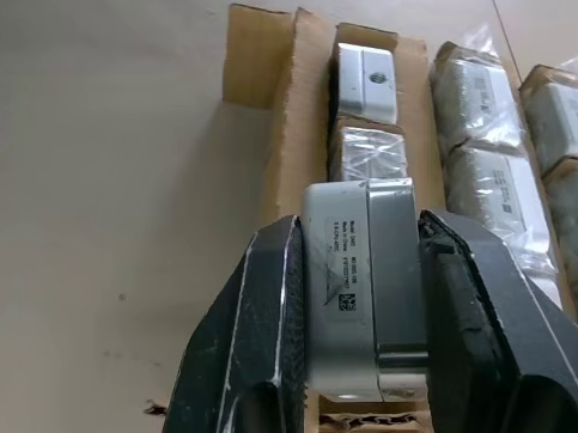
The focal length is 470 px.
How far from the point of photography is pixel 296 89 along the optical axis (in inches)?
6.95

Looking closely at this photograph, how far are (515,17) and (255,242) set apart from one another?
28.6 cm

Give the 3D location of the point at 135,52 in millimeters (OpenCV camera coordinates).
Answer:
(-71, -77, 222)

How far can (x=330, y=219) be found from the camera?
9.3 cm

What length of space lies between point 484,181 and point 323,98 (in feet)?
0.217

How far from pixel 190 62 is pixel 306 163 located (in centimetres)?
9.8

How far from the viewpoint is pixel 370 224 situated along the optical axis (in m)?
0.090

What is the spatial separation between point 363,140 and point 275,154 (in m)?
0.033

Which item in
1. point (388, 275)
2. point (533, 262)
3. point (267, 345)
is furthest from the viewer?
point (533, 262)

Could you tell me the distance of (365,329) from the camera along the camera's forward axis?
81mm

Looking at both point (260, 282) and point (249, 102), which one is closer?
point (260, 282)

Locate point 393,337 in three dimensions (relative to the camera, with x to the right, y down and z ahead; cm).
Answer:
(1.8, 2.0, 8.0)

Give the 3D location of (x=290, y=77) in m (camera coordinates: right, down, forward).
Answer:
(0.001, -0.053, 0.180)

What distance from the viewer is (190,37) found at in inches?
9.15

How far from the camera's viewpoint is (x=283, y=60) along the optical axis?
19.8 centimetres

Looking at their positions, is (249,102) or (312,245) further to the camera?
(249,102)

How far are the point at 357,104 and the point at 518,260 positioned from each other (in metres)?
0.075

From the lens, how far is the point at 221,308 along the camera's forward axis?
69 mm

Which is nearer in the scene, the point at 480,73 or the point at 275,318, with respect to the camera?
the point at 275,318

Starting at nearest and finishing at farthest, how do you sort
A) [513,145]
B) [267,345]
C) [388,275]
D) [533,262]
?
[267,345] < [388,275] < [533,262] < [513,145]

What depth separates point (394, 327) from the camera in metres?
0.080

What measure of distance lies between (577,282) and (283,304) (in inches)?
5.20

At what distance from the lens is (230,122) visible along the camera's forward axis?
0.212m
